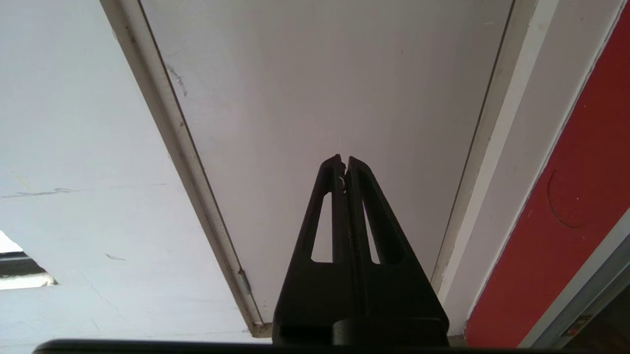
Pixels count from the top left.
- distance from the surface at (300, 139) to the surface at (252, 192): 16.2 cm
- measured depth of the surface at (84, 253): 71.2 cm
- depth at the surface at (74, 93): 47.0 cm
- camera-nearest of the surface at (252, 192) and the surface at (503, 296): the surface at (252, 192)
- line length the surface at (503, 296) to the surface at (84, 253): 97.1 cm
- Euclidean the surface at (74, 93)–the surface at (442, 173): 64.3 cm
